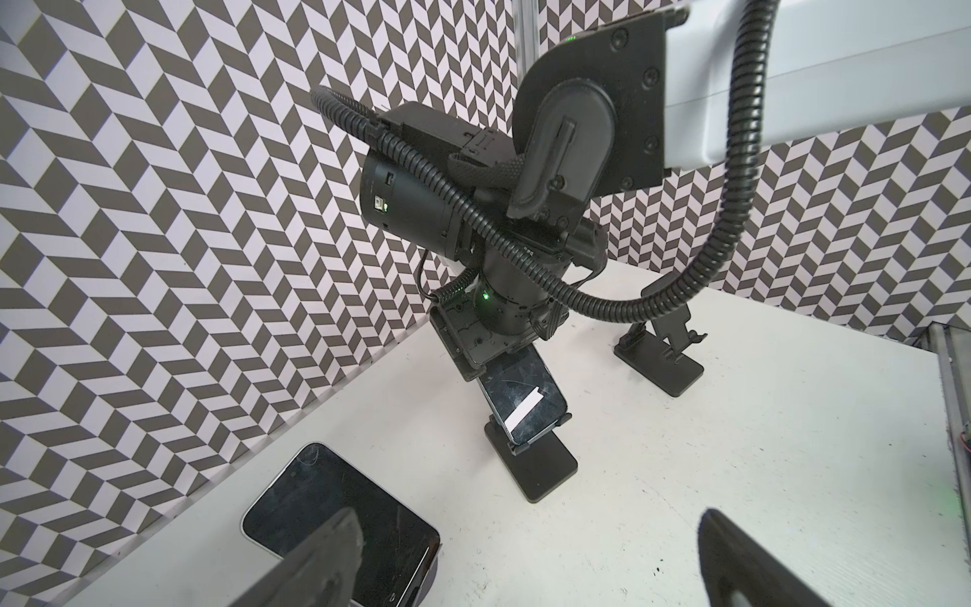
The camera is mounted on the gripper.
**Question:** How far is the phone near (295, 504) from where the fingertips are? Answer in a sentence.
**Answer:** Distance from the claw tips to the phone near (295, 504) is estimated at 24.0 cm.

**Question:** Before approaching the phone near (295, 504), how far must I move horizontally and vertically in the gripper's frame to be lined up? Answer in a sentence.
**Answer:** To center the phone near (295, 504) on the tool axis, the gripper moves 16.5 cm to the left and 13.8 cm down.

